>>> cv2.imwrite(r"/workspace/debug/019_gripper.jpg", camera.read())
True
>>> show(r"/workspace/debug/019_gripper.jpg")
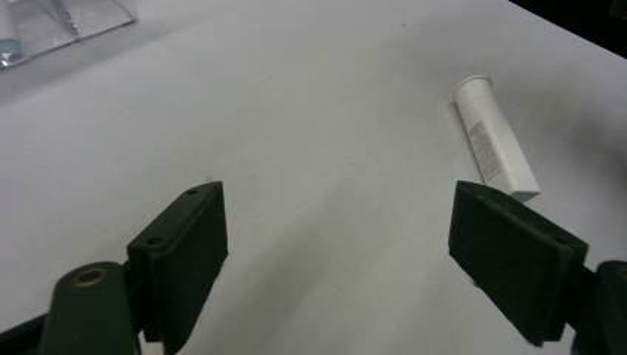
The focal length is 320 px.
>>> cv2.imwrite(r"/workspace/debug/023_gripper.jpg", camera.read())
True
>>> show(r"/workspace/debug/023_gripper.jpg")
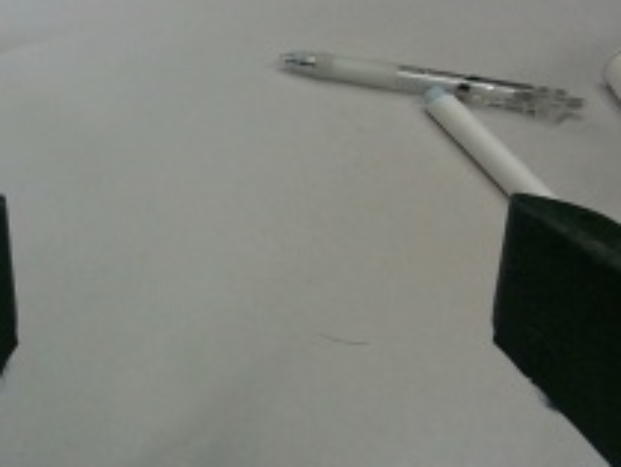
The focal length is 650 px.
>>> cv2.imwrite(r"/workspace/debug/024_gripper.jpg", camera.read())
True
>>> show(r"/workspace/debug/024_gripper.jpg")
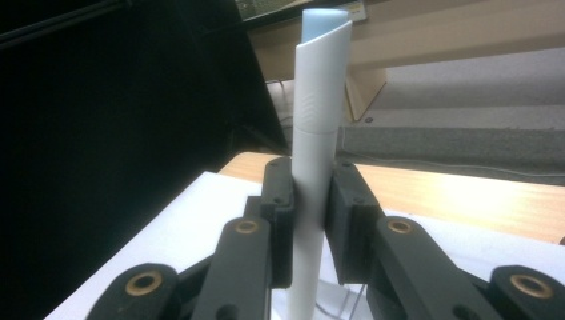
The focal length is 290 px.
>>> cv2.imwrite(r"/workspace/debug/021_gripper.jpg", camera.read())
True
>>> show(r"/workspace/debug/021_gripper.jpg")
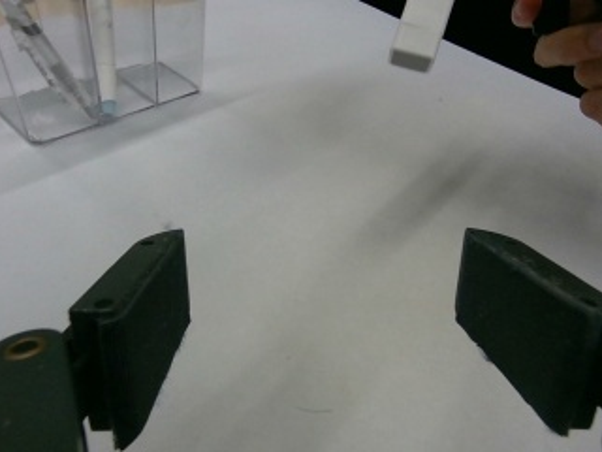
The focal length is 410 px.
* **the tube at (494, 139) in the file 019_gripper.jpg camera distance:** 19.5 cm.
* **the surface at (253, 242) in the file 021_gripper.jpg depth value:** 21.3 cm.
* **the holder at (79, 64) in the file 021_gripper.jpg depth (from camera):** 22.2 cm.
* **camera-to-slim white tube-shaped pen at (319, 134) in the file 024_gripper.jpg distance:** 8.2 cm.
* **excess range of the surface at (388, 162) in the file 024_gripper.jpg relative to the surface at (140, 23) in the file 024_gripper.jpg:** 28.8 cm.
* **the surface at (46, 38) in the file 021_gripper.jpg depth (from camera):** 20.0 cm.
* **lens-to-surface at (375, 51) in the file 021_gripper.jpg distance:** 43.5 cm.
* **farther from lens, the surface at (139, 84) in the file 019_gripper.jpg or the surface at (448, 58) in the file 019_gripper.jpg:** The surface at (448, 58) in the file 019_gripper.jpg.
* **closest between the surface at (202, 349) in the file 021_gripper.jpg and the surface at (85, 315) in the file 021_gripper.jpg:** The surface at (85, 315) in the file 021_gripper.jpg.
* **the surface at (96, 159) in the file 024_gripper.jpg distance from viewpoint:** 108.7 cm.
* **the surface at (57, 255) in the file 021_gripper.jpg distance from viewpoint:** 18.4 cm.
